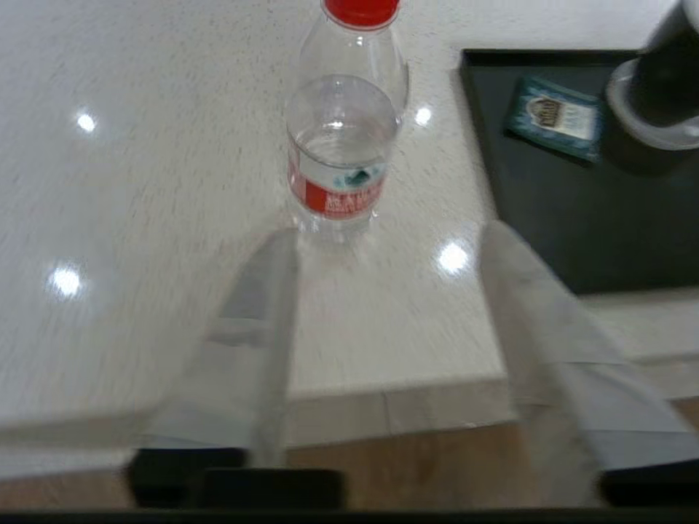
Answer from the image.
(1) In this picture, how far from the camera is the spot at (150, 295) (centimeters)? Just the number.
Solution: 35.6
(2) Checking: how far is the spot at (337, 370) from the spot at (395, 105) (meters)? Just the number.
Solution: 0.190
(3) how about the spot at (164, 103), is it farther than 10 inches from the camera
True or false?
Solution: True
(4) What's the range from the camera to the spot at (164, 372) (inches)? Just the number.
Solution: 13.1
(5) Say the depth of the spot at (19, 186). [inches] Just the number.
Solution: 15.0
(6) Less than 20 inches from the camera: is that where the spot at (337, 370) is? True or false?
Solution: True
